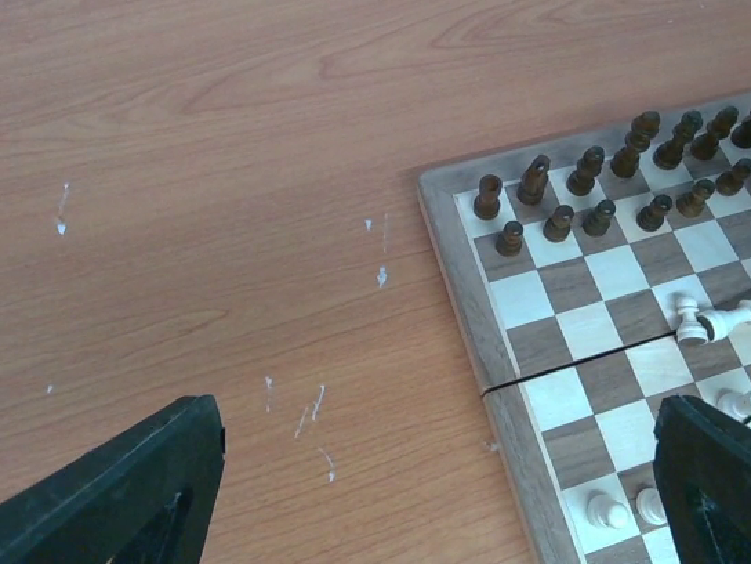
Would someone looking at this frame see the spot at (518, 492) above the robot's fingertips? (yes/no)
No.
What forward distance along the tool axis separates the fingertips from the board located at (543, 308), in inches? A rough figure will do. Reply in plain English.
Projected onto the approach axis, the distance from the fingertips to the board located at (543, 308) comes to 8 inches.
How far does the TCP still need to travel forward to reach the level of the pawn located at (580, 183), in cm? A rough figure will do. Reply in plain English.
The approach depth from the fingertips to the pawn located at (580, 183) is about 25 centimetres.
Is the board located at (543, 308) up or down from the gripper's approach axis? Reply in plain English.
In the tool frame, pointing straight at the board located at (543, 308) requires the gripper to move down.
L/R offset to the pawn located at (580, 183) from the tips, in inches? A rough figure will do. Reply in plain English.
The sideways correction needed to align the end effector with the pawn located at (580, 183) is 3 inches to the right.
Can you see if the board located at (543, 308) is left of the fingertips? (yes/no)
No
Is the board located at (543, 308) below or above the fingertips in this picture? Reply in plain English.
The board located at (543, 308) appears above the fingertips in the picture.
